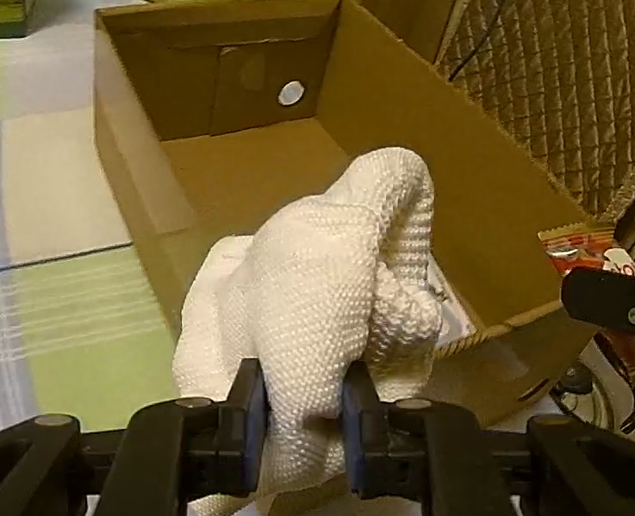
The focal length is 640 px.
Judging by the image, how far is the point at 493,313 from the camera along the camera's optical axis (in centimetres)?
45.2

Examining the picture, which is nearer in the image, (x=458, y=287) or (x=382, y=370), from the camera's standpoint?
(x=382, y=370)

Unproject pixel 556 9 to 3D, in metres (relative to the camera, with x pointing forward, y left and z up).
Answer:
(0.805, -0.334, 0.342)

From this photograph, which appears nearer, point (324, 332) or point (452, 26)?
point (324, 332)

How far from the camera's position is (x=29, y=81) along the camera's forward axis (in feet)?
1.825

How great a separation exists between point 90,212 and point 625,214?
0.709 metres

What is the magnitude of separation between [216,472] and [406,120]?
0.418 meters

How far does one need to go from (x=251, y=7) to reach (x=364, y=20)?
0.302ft

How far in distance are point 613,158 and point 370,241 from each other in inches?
28.59

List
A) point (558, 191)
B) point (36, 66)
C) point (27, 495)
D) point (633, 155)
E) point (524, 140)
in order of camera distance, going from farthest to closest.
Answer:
1. point (524, 140)
2. point (633, 155)
3. point (36, 66)
4. point (558, 191)
5. point (27, 495)

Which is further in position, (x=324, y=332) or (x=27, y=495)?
(x=324, y=332)

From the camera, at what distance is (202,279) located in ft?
0.551

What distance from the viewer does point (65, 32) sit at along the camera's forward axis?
24.92 inches

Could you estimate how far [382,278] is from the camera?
0.511 feet

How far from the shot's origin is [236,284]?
0.515 feet

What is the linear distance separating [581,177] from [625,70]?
0.158 meters

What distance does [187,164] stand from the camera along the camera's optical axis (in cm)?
51.8

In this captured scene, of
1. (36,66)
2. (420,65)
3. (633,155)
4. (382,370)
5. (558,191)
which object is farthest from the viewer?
(633,155)

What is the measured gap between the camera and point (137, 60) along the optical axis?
461mm

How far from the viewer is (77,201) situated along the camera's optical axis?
467mm

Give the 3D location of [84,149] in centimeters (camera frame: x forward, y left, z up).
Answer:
(50.7, 19.4, 8.9)

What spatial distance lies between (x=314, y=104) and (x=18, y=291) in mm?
320

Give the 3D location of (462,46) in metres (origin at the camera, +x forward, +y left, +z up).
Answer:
(0.959, -0.229, 0.331)
